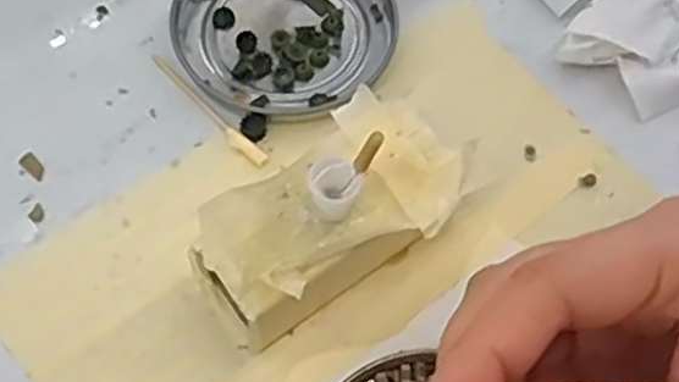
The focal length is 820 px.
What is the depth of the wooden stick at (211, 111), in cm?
28.5
